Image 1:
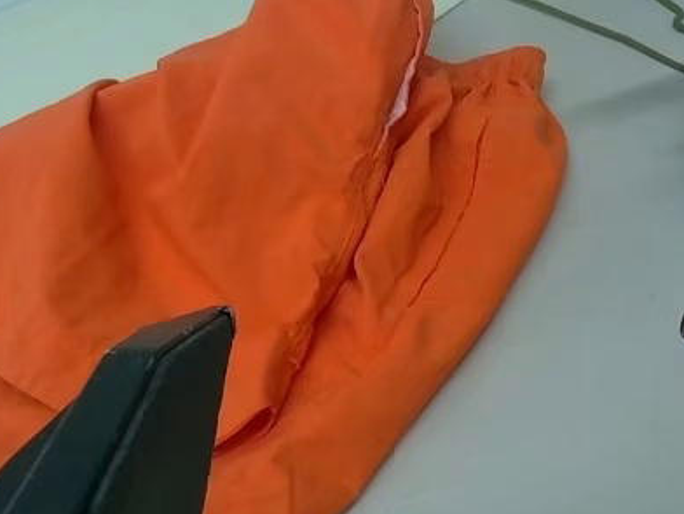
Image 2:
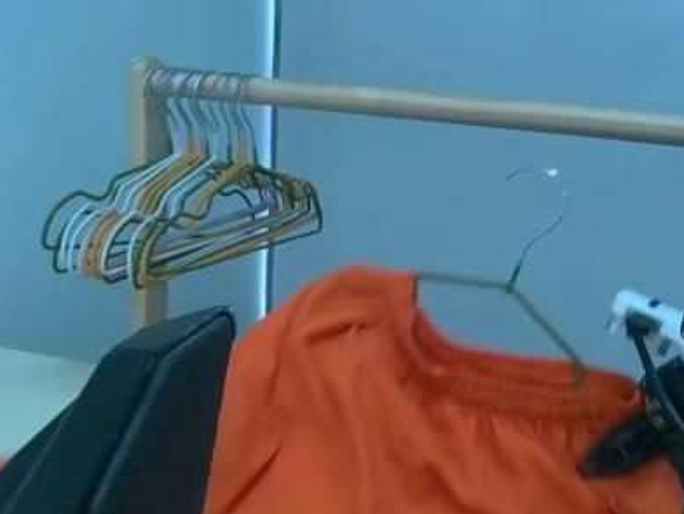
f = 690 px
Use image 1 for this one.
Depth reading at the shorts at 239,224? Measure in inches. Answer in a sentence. It's about 12.5 inches away.
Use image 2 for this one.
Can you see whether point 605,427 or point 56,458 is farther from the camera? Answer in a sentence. The more distant is point 605,427.
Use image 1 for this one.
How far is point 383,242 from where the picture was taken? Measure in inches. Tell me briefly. Maybe 11.8 inches.
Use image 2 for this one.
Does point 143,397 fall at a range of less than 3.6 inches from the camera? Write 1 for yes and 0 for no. 1
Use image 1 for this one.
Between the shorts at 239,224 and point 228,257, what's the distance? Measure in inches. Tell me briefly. Close to 0.7 inches.
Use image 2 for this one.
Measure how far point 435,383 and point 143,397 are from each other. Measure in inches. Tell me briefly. Straight line: 16.6 inches.
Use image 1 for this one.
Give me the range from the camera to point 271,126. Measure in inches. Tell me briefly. About 13.1 inches.
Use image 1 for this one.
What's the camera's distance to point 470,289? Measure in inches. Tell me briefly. Somewhere near 11.2 inches.
